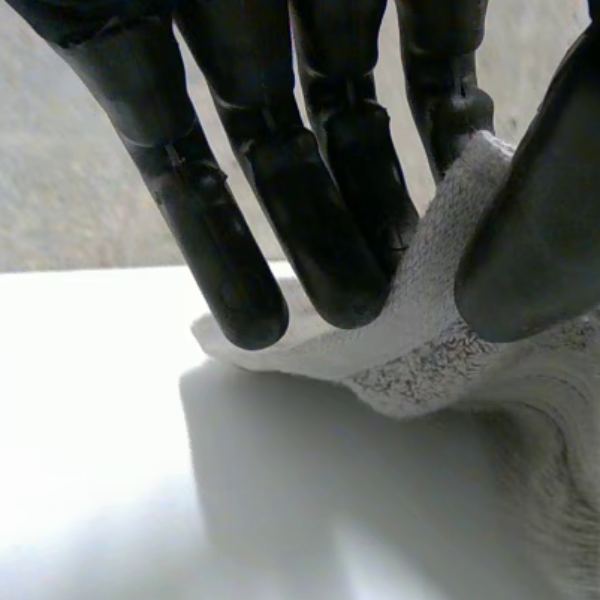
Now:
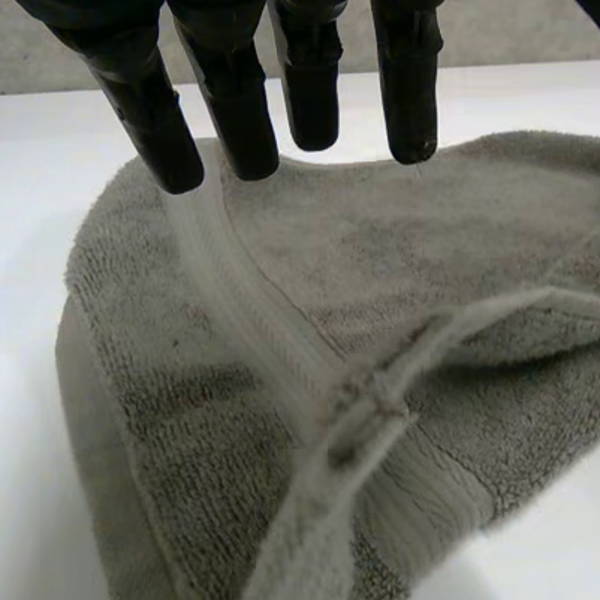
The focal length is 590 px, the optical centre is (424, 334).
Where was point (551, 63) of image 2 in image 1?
out of view
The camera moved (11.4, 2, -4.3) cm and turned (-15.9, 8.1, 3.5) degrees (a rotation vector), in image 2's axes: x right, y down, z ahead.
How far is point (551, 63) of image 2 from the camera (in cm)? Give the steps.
Same point in image 1: out of view, so can't triangulate
Estimated depth ≈ 86.9 cm
